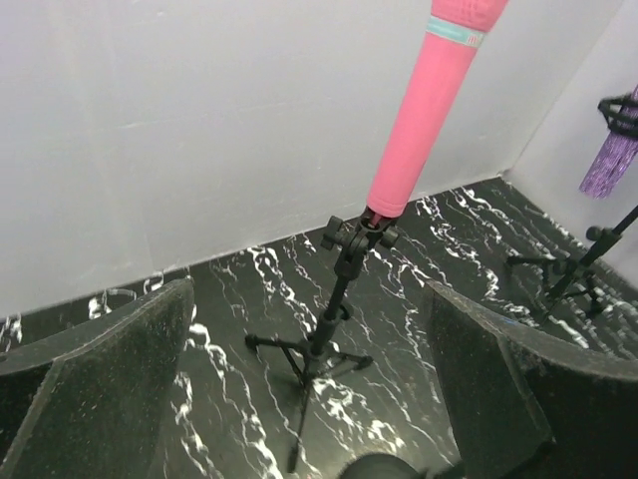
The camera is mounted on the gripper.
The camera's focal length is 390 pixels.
From the look of it, the spot at (231, 51) is 40.0cm from the camera.
The distance from the camera to the spot at (613, 114) is 47.2cm.
Seen from the camera, the spot at (185, 123) lies at a depth of 42.9cm.
From the camera's viewpoint, the closer of the spot at (590, 393) and the spot at (360, 171) is the spot at (590, 393).
Taking depth into account, the spot at (613, 114) and the spot at (231, 51) are 45.9cm apart.
Measured point to point, the spot at (590, 393) and the spot at (360, 171) are 59.1cm apart.
Between the spot at (439, 24) and the spot at (151, 224), the greater distance from the camera belongs to the spot at (151, 224).
